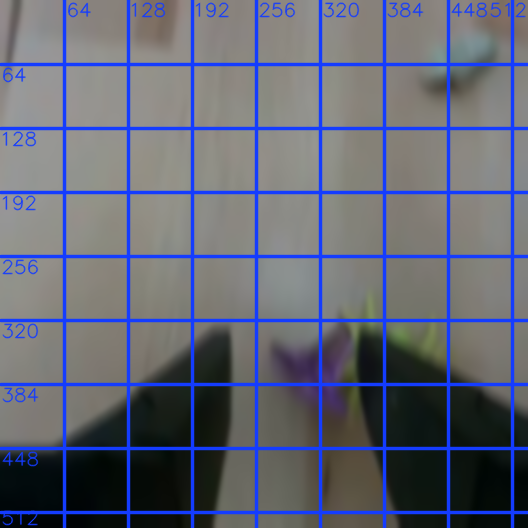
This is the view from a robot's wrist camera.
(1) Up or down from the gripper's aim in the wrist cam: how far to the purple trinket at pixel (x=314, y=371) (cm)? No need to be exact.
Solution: 1 centimeter down
